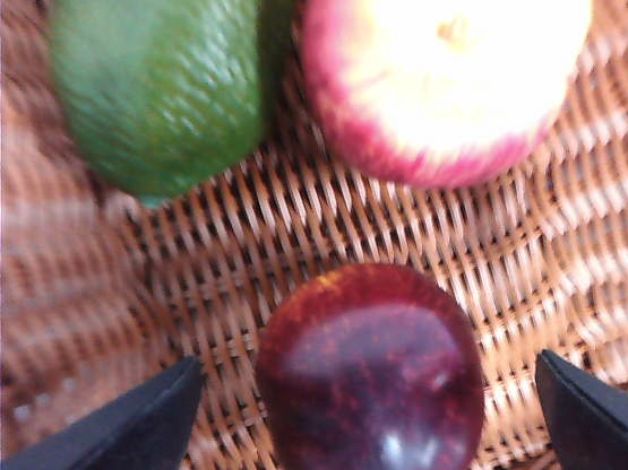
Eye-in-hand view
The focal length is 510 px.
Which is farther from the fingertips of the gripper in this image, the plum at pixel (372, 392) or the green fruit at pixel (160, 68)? the green fruit
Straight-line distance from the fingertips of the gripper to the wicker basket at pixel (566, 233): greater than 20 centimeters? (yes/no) no
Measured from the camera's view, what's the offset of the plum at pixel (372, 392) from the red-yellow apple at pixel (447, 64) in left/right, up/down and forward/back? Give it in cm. 1.6 centimeters to the left / 7.1 centimeters down / 0.0 centimeters forward
